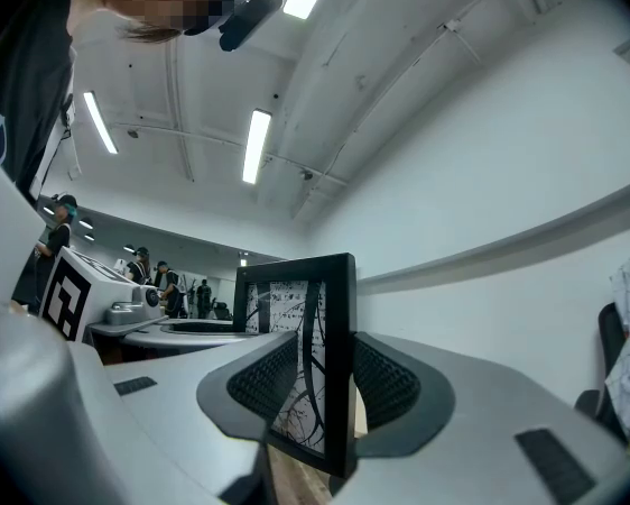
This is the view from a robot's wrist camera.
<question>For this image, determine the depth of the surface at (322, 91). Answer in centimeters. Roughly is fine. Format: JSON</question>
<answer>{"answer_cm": 146}</answer>
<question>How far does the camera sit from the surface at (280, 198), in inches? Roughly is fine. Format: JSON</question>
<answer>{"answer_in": 137}</answer>
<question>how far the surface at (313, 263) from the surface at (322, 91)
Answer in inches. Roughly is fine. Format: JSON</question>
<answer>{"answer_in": 90}</answer>
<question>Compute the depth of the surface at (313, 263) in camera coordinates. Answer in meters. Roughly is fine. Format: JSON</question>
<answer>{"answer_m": 0.11}</answer>
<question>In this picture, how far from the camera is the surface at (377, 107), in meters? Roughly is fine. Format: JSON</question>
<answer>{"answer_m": 1.41}</answer>
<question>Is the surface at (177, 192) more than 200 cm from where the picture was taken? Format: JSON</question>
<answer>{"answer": true}</answer>
